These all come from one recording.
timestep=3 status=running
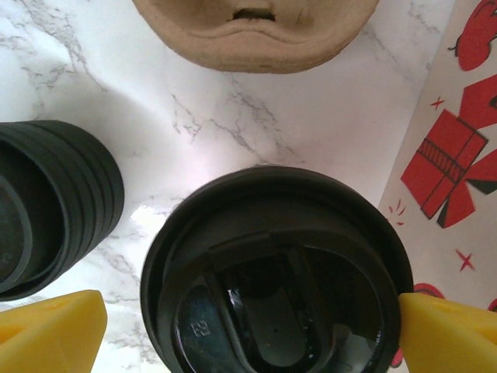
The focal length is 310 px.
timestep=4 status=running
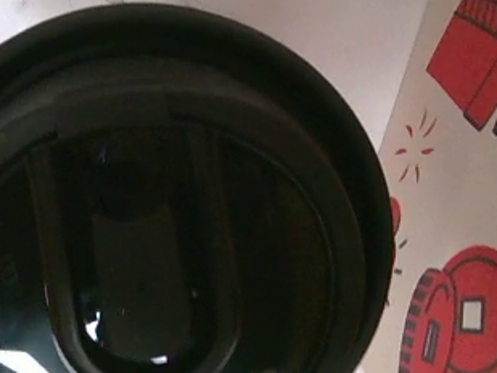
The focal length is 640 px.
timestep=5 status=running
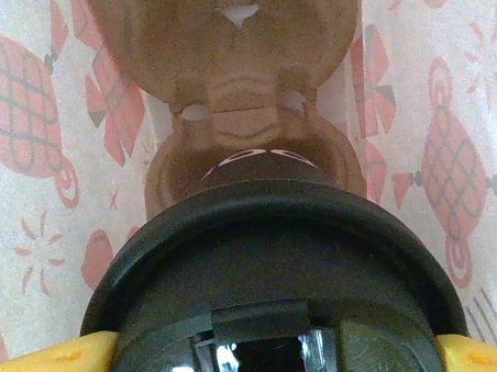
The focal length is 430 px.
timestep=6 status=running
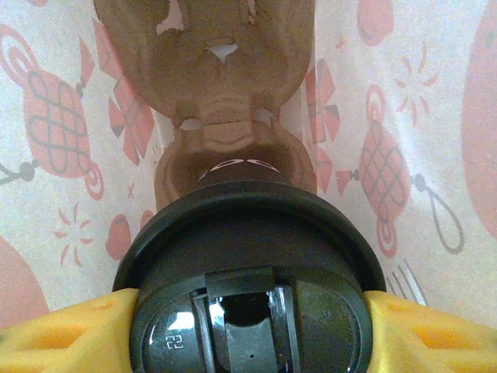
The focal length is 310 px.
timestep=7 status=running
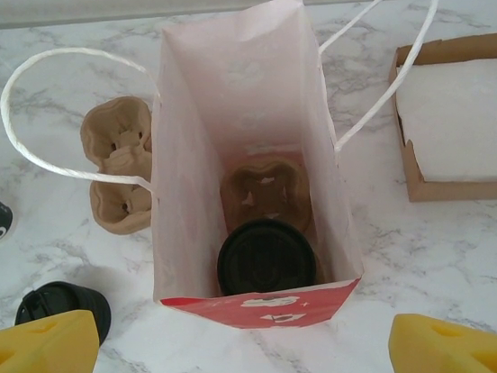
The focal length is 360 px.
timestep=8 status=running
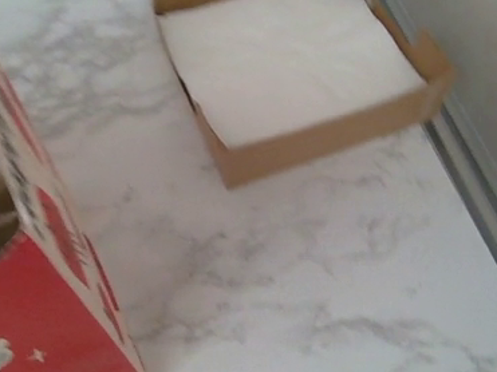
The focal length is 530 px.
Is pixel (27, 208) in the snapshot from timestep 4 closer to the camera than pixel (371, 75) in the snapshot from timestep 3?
yes
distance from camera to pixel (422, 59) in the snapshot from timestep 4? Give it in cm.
21.7cm
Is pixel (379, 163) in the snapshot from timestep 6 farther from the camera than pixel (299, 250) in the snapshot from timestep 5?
yes
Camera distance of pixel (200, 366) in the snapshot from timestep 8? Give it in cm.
37.9cm
